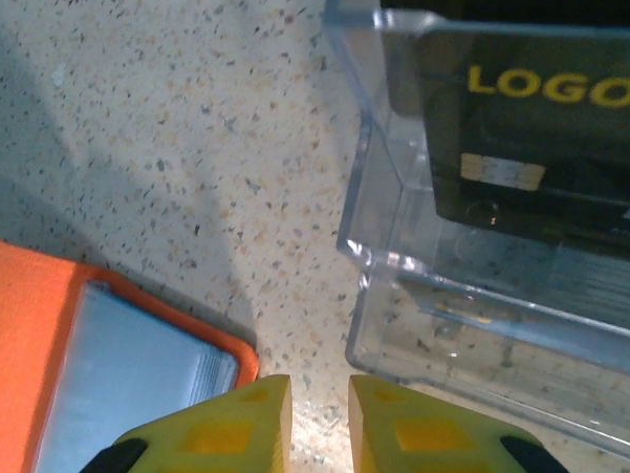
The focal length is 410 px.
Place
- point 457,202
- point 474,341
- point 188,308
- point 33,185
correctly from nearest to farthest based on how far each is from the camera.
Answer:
point 457,202, point 474,341, point 188,308, point 33,185

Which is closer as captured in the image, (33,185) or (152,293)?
(152,293)

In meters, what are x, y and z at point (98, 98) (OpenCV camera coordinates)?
(-0.088, -0.056, 0.165)

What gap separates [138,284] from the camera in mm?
151

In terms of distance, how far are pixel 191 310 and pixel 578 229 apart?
11.7 cm

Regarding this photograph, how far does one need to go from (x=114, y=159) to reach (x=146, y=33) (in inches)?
1.97

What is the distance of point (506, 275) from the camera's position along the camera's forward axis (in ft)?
0.336

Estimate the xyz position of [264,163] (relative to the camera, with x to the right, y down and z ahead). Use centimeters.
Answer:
(-1.6, -2.4, 13.3)

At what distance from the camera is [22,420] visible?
0.165 meters

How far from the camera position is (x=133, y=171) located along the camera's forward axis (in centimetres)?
15.5

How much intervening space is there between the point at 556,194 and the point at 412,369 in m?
0.067

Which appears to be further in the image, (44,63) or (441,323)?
(44,63)

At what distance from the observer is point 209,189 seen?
14.1cm

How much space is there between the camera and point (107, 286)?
153mm

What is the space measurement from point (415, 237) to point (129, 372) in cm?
10.7

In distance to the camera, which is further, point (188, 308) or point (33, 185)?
point (33, 185)

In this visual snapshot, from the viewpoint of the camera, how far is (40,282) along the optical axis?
16.4 cm

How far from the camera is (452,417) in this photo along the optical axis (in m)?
0.069

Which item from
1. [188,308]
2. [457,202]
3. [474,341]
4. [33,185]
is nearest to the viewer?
[457,202]

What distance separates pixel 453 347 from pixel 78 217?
150mm

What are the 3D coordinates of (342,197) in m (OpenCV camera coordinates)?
(0.008, -0.011, 0.122)

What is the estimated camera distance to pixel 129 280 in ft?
0.502

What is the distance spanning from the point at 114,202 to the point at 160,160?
2.7 cm
